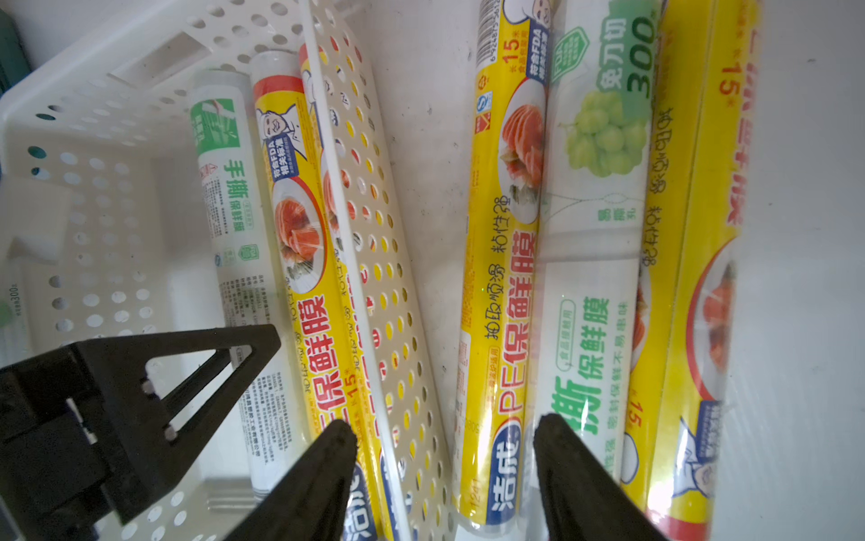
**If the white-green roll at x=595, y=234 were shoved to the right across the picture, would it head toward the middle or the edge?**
the edge

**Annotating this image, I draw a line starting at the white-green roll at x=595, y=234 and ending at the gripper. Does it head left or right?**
left

